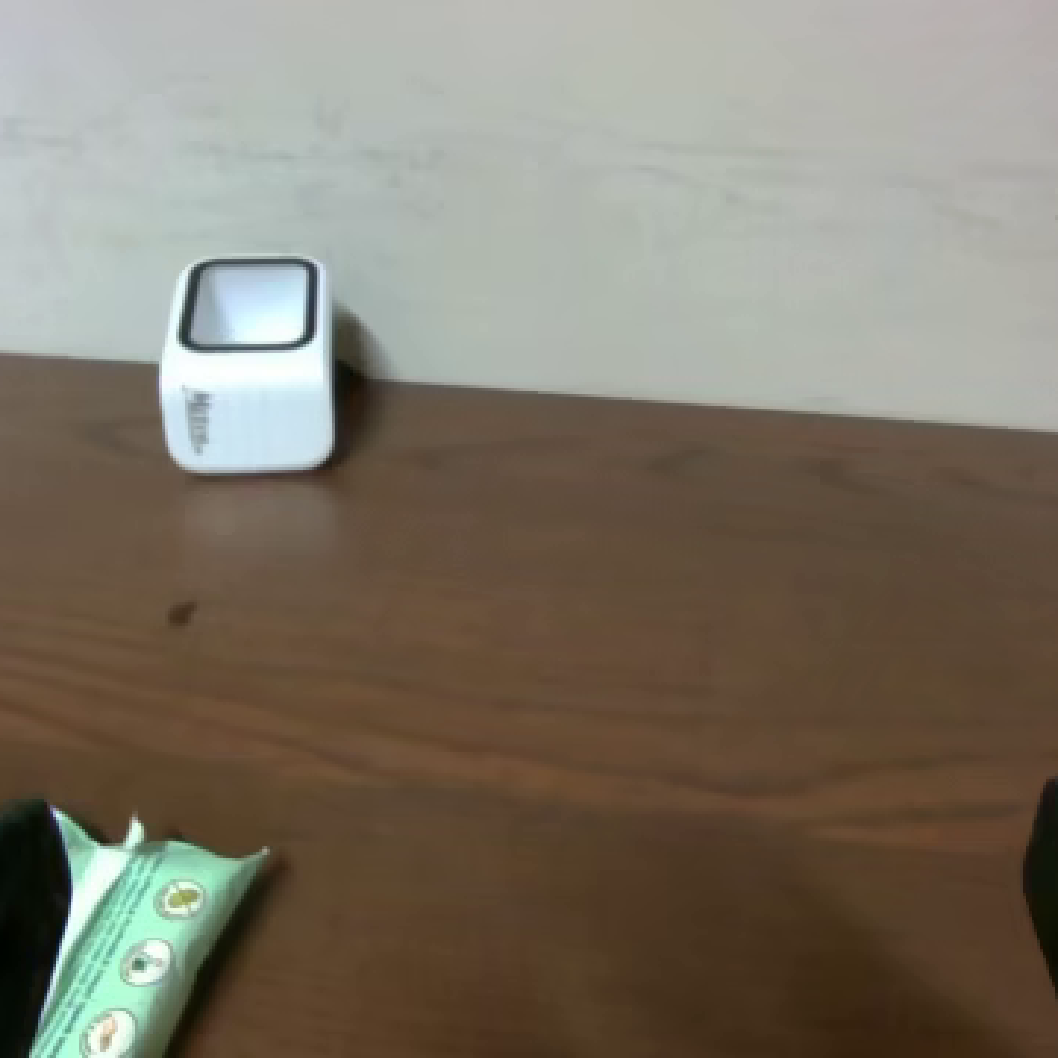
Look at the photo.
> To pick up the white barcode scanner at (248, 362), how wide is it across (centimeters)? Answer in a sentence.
The white barcode scanner at (248, 362) is roughly 9 centimeters across.
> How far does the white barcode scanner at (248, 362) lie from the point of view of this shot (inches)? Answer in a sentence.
The depth of the white barcode scanner at (248, 362) is 19 inches.
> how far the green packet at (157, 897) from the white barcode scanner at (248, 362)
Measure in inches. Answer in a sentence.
Between the green packet at (157, 897) and the white barcode scanner at (248, 362), the distance is 12 inches.
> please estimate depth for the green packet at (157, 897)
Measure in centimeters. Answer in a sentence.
The depth of the green packet at (157, 897) is 25 centimeters.
